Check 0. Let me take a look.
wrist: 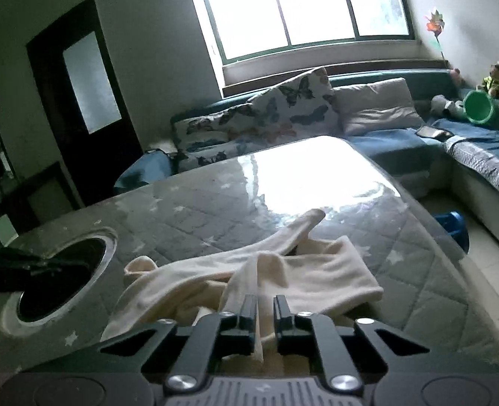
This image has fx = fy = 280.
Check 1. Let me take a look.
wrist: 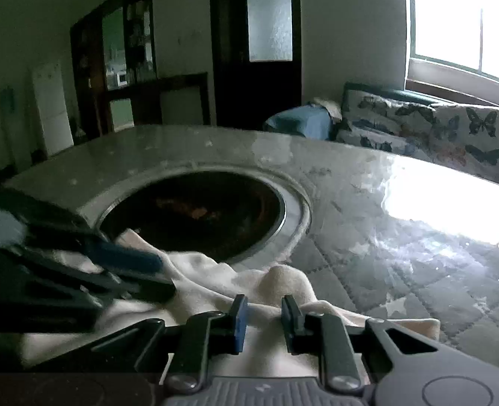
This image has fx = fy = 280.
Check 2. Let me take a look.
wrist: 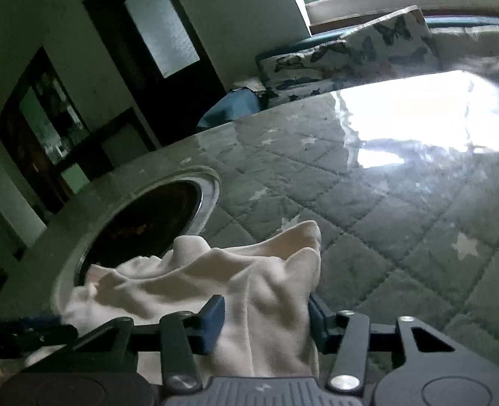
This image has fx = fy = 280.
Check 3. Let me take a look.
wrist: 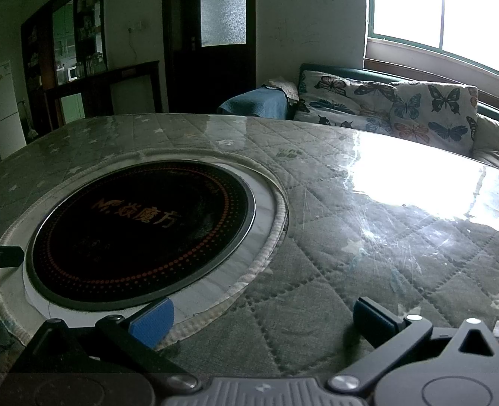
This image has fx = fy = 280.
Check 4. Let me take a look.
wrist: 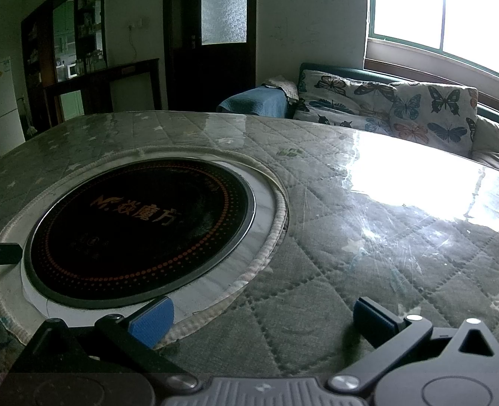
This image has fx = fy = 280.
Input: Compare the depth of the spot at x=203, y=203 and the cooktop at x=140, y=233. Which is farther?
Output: The spot at x=203, y=203 is further.
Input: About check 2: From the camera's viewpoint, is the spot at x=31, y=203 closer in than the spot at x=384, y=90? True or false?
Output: False.
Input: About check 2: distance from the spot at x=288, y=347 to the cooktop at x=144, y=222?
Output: Approximately 32.6 centimetres.
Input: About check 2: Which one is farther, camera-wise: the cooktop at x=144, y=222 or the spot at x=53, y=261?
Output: That's the spot at x=53, y=261.
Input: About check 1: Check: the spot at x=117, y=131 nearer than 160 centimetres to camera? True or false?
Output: True.
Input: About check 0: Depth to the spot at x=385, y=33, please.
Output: Maybe 229.3 centimetres.
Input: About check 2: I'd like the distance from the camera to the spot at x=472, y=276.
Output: The spot at x=472, y=276 sits about 12.6 centimetres away.
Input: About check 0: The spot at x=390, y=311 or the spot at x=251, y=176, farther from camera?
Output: The spot at x=251, y=176 is further.
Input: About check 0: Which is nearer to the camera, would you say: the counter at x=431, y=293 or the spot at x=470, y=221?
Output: Should be the counter at x=431, y=293.
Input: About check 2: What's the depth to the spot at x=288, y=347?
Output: The spot at x=288, y=347 sits about 11.9 centimetres away.
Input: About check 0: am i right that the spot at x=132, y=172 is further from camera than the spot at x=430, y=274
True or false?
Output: True.
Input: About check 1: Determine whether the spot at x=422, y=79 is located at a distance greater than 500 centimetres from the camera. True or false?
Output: False.
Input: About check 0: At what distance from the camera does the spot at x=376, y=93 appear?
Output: The depth is 171.7 centimetres.
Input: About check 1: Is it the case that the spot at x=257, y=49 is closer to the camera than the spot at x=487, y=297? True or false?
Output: False.
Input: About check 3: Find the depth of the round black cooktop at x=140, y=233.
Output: It's about 22.5 centimetres away.
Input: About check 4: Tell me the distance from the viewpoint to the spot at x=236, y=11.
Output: Estimated at 208.3 centimetres.
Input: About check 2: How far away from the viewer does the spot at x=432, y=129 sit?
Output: I'd say 27.2 centimetres.
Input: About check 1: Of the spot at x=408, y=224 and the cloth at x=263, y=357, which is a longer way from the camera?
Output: The spot at x=408, y=224, it's more distant.
